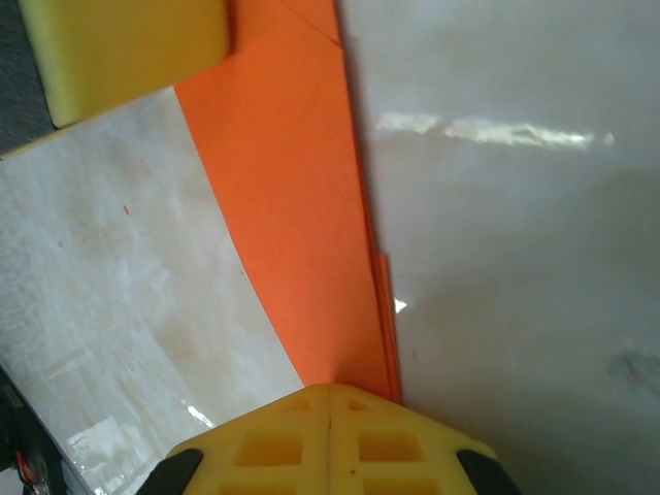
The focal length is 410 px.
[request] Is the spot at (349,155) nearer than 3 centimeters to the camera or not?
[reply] No.
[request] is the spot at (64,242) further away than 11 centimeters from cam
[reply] Yes.
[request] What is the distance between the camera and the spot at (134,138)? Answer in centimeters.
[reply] 13.0 centimeters.
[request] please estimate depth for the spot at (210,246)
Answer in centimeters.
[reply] 11.5 centimeters.
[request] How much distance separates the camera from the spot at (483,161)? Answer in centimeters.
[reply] 6.3 centimeters.
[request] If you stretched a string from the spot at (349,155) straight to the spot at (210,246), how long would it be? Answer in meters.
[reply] 0.056 meters.
